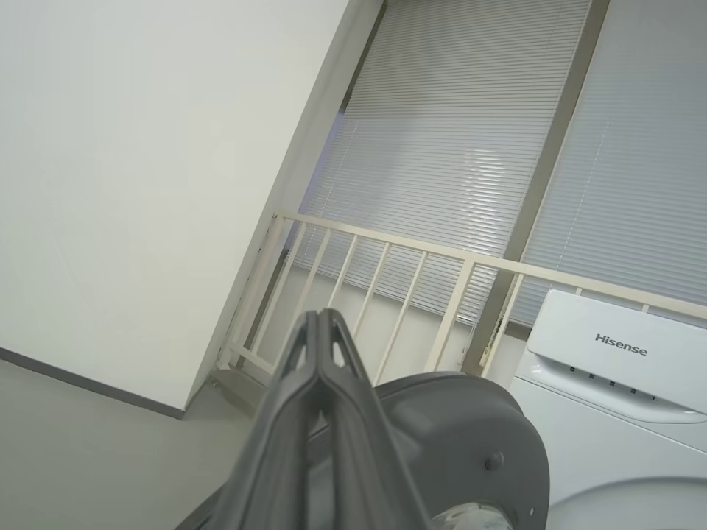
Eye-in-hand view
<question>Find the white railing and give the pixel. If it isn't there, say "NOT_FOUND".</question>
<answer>[374, 273]</answer>
